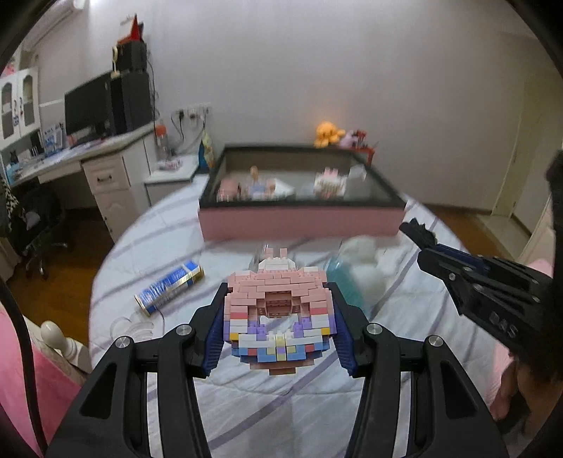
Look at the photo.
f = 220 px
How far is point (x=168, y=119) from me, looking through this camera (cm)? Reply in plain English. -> From where the picture was taken, point (x=168, y=119) is about 114.2 centimetres away.
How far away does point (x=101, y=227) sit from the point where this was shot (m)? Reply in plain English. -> Measured from the camera, point (x=101, y=227) is 1.334 metres away.
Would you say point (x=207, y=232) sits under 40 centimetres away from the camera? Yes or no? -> yes
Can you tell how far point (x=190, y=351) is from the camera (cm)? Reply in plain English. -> The camera is separated from point (x=190, y=351) by 6.6 centimetres.
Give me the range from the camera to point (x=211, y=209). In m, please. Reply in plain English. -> In camera coordinates, point (x=211, y=209) has a depth of 0.239 metres.
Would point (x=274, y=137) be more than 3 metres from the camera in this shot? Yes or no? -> no
